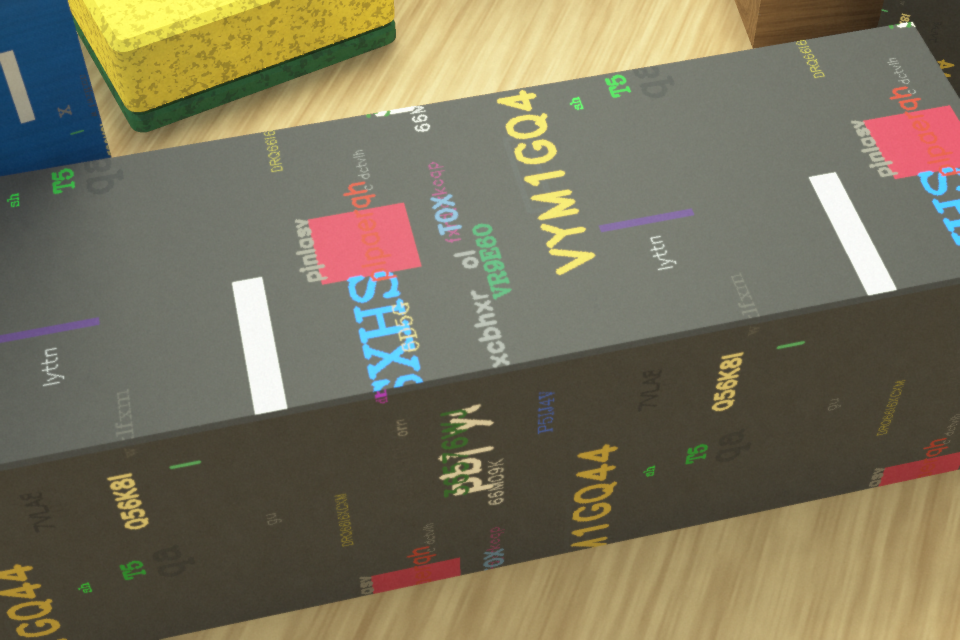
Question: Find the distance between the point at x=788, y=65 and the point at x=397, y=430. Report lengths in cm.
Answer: 10.8 centimeters

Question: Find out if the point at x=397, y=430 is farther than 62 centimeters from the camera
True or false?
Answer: false

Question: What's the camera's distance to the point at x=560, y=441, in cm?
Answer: 27.7 centimeters

